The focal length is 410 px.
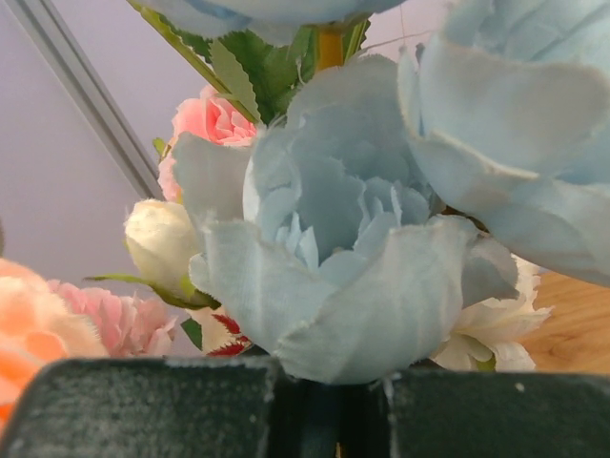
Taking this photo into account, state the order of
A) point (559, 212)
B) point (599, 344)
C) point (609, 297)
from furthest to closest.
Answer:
1. point (609, 297)
2. point (599, 344)
3. point (559, 212)

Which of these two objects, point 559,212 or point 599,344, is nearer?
point 559,212

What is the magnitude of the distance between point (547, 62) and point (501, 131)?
14mm

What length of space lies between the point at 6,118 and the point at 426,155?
48.9cm

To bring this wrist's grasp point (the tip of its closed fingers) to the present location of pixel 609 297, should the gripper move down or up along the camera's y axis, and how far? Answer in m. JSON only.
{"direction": "down", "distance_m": 0.082}

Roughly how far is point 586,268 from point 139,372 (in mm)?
75

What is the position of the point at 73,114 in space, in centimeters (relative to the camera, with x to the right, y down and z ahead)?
(-28.1, -13.9, 52.5)

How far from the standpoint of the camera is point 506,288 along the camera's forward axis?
0.083m

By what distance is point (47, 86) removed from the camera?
49.7 cm

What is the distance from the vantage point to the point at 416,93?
0.241ft

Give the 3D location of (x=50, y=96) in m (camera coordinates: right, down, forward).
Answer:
(-0.292, -0.152, 0.496)

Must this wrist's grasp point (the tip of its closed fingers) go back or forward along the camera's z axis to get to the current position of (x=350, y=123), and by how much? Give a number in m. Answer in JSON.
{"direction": "back", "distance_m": 0.067}

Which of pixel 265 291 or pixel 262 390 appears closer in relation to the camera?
pixel 262 390

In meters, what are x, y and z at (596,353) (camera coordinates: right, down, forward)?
(0.388, 0.166, 0.511)

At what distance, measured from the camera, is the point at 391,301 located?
6.3 cm

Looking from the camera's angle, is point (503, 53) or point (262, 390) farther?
point (503, 53)

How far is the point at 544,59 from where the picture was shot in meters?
0.068

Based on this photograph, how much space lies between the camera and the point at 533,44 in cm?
7.0

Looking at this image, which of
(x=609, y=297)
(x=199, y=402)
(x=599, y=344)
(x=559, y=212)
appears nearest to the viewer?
(x=199, y=402)

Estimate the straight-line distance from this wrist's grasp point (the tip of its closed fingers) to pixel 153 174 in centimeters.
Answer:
51.7

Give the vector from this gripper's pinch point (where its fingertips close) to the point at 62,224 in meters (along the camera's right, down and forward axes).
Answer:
(-0.266, -0.023, 0.305)

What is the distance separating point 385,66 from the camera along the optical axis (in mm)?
81

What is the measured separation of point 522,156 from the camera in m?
0.068

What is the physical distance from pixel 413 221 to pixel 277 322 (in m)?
0.032

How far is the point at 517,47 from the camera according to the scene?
71mm

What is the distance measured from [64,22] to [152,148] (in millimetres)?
174

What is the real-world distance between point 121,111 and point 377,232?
0.577m
